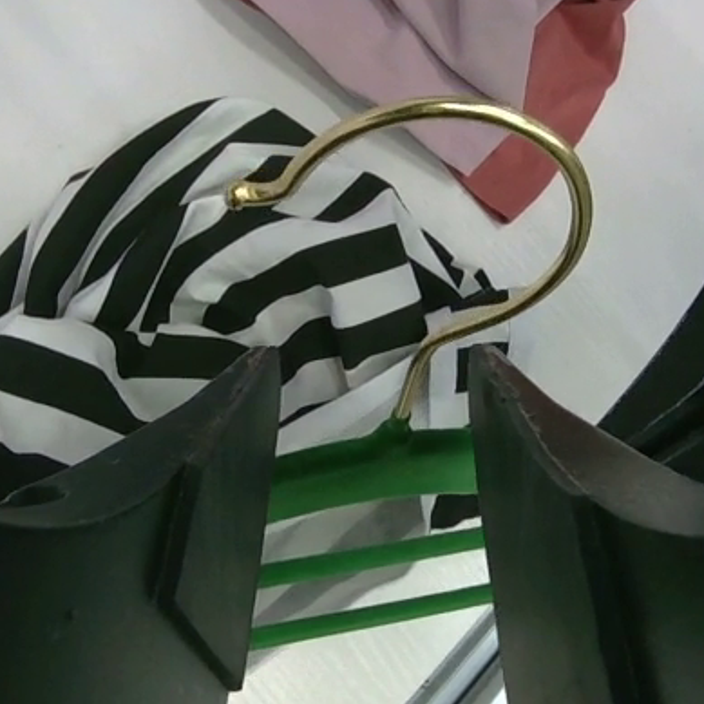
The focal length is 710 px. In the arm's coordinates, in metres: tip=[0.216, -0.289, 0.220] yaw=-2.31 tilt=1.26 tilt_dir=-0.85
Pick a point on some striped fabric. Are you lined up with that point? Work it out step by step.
Striped fabric: pixel (138, 286)
Spot straight below the gripper: (235, 466)
Gap right in the picture ≈ -0.053 m
Gap up in the picture ≈ 0.067 m
Picture right, in the arm's axes = (cos(yaw), sin(yaw)) = (cos(-2.31), sin(-2.31)) = (-0.674, -0.739)
Picture up, in the arm's axes = (-sin(yaw), cos(yaw)) = (0.739, -0.674)
Move = gap right * picture right + gap up * picture up = -0.053 * (-0.674, -0.739) + 0.067 * (0.739, -0.674) = (0.085, -0.006) m
New position = tip + move = (0.216, -0.289) + (0.085, -0.006) = (0.301, -0.295) m
Distance to move = sqrt(0.085^2 + (-0.006)^2) = 0.085 m
Lined up (within 0.02 m)? 0.085 >= 0.02, so no
